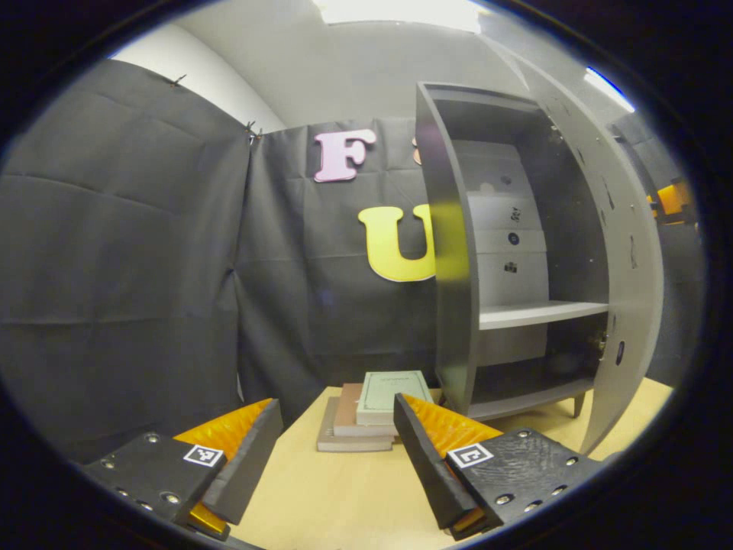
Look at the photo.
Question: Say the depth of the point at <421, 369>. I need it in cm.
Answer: 87.2

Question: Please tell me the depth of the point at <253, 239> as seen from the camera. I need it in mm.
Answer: 936

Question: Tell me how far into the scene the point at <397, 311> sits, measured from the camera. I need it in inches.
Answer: 35.0

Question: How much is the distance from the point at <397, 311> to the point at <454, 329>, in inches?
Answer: 15.7

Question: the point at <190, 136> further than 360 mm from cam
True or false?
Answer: true

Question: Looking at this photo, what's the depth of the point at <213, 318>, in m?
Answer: 0.758

